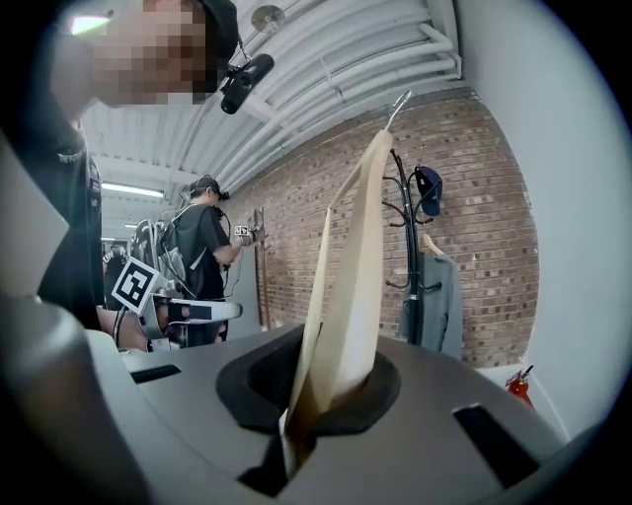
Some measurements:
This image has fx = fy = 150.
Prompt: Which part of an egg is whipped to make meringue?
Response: the white

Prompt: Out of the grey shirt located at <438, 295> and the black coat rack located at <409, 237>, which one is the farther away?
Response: The black coat rack

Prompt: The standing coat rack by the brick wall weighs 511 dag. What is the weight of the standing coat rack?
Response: 511 dag

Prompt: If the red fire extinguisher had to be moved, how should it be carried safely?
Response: upright, without squeezing the lever

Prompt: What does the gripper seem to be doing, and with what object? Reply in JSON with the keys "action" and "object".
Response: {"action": "holding", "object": "clothes hanger"}

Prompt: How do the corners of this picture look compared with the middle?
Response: much darker, almost black

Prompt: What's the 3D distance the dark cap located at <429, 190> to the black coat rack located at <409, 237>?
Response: 32.3 cm

